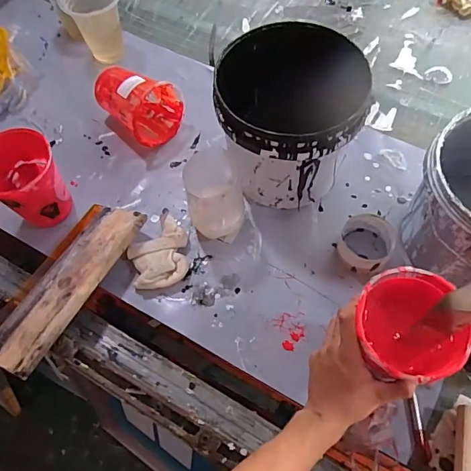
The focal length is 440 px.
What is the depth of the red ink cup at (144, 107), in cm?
79.2
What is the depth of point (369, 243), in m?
0.665
